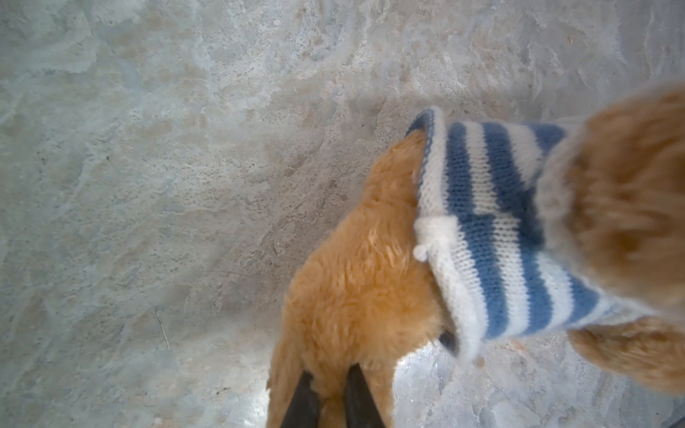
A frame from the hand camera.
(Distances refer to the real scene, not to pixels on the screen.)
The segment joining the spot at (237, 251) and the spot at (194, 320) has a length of 49mm.
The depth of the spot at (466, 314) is 85mm.
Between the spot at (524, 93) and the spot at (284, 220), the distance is 276mm.
